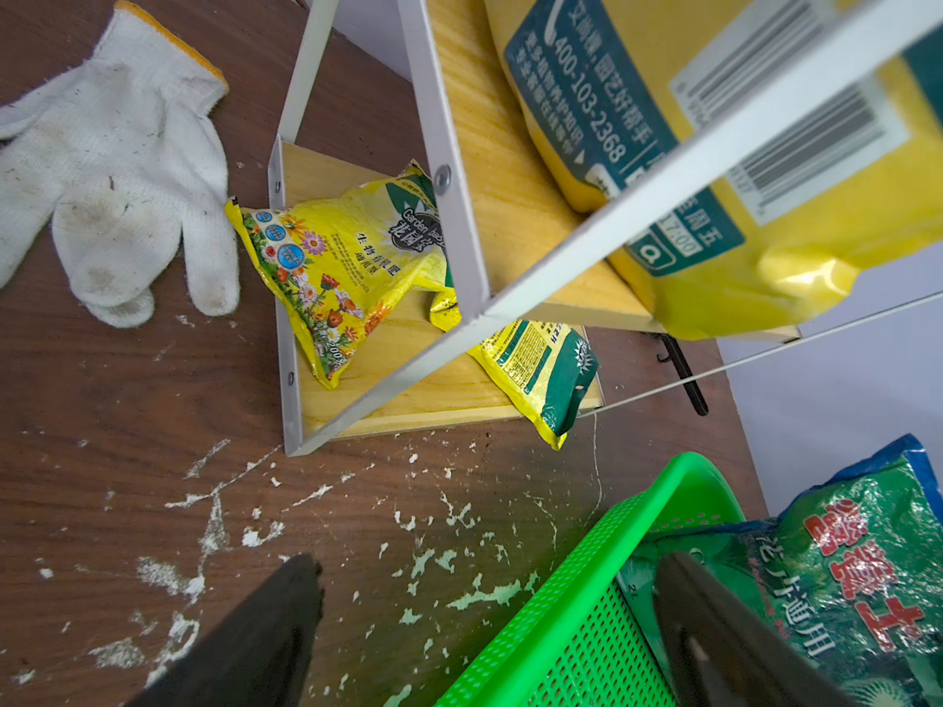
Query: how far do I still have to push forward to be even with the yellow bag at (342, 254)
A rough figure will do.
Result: 180 mm
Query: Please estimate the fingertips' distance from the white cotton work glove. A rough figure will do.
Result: 286 mm
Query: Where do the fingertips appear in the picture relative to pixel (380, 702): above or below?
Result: above
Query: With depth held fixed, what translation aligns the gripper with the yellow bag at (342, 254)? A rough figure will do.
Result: left by 86 mm / up by 26 mm
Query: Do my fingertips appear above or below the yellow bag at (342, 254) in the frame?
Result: below
